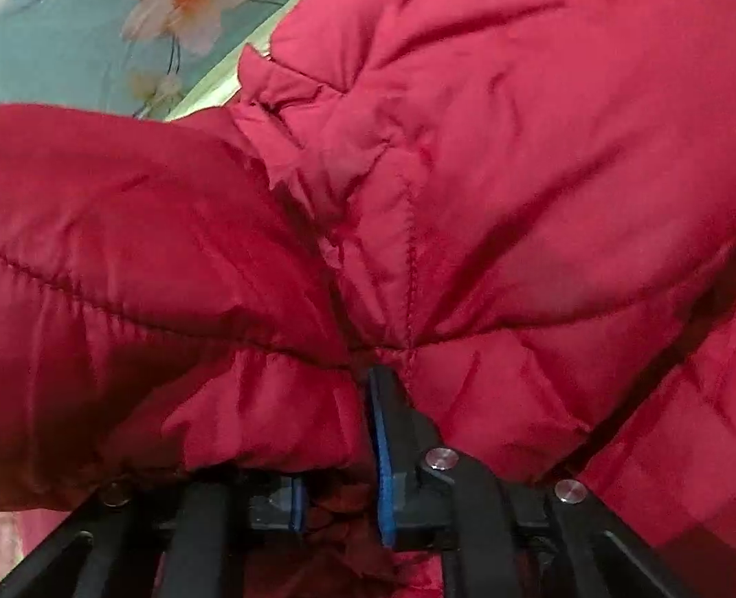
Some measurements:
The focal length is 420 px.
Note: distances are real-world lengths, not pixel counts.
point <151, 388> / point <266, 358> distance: 2cm
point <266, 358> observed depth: 7cm
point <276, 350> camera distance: 8cm
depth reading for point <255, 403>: 7cm
